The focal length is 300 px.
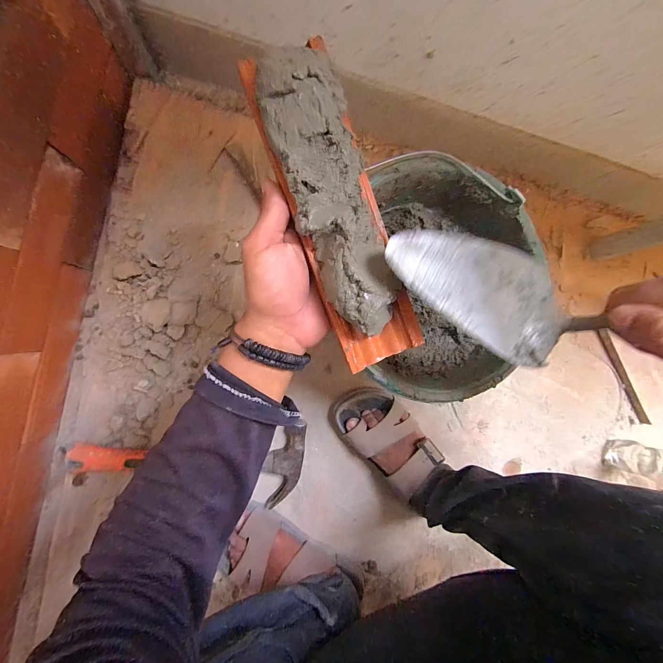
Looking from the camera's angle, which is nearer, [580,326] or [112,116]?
[580,326]

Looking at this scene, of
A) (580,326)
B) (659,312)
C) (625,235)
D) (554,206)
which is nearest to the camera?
(659,312)

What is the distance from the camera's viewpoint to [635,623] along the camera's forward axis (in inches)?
8.69

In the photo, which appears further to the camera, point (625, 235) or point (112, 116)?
point (625, 235)

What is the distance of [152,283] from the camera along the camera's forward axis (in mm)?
423

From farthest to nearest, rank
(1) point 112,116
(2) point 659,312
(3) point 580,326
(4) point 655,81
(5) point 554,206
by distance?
(5) point 554,206
(1) point 112,116
(4) point 655,81
(3) point 580,326
(2) point 659,312

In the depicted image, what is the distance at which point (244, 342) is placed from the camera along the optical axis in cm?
21.4

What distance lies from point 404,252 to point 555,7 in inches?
12.53

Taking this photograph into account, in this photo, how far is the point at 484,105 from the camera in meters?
0.41

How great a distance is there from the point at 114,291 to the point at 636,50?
2.213ft

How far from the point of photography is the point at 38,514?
42.0 centimetres

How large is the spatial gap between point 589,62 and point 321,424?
55.9cm

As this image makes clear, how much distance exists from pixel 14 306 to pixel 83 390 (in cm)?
15.3

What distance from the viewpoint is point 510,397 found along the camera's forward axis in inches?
21.05

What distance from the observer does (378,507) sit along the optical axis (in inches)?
19.60

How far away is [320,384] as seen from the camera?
0.49m

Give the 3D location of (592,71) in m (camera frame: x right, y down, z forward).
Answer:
(0.293, -0.292, 0.338)

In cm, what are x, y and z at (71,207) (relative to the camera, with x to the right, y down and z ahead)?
(-32.3, -15.4, 37.4)

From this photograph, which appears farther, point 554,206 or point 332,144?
point 554,206

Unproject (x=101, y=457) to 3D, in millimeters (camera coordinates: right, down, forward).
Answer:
(-310, 170, 405)

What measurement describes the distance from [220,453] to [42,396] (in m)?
0.34

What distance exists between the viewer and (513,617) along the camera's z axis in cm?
28.5

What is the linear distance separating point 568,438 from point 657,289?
19.15 inches
